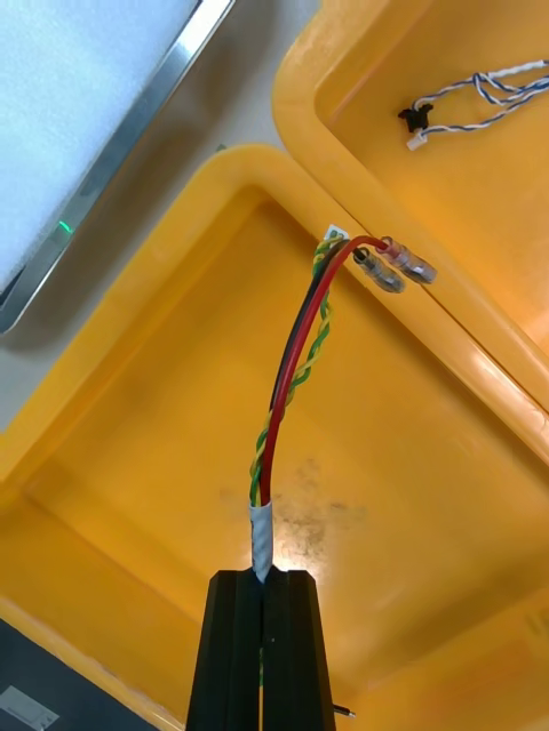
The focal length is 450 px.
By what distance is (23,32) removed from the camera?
8.48 inches

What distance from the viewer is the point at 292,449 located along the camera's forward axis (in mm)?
279

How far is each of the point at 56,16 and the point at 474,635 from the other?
439 mm

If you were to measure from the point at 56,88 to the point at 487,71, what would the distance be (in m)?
0.205

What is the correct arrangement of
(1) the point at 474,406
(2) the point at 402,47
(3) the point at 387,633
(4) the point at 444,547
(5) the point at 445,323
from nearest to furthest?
(5) the point at 445,323, (2) the point at 402,47, (1) the point at 474,406, (4) the point at 444,547, (3) the point at 387,633

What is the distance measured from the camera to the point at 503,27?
19.6cm

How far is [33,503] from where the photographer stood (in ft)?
1.037

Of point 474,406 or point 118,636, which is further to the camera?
point 118,636

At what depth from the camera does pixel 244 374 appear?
26.6 centimetres

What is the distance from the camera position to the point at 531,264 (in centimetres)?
22.7

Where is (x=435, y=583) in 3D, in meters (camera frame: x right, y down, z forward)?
(0.115, 0.147, 0.302)

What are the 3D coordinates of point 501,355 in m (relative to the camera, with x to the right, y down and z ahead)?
(0.096, -0.004, 0.182)

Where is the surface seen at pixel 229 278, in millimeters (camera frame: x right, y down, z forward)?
(-19, -48, 248)

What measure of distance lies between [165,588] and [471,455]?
0.772 ft

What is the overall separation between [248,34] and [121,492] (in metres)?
0.276

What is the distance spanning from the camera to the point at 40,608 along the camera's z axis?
0.907ft

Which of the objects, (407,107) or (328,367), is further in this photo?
(328,367)

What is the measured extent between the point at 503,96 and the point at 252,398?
0.642 feet

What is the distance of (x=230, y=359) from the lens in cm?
26.4

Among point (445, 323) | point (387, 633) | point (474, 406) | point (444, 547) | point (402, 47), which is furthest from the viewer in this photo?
point (387, 633)

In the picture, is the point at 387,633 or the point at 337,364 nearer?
the point at 337,364

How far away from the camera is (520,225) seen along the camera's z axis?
0.222 m

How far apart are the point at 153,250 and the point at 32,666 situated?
1895mm
